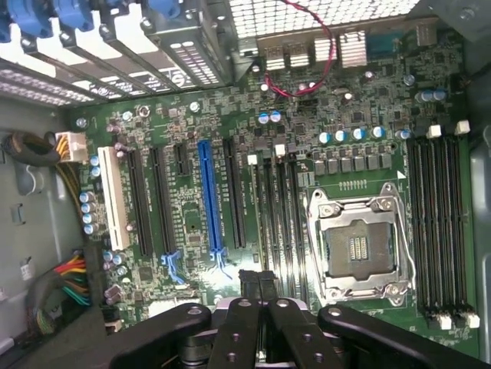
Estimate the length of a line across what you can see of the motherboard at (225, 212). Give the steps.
True size ≈ 31.7 cm
Endpoints: (86, 223), (469, 193)
Size in the image = √((469 − 86)² + (223 − 193)²) = 384 px
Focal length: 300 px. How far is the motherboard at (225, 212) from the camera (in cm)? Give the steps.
Depth = focal length × true size / size in the image = 300 × 31.7 / 384 = 24.8 cm
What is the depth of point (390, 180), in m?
0.24
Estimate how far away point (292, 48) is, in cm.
22.3
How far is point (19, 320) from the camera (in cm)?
19.8
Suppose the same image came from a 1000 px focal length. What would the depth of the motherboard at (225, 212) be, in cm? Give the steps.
Depth = focal length × true size / size in the image = 1000 × 31.7 / 384 = 82.6 cm
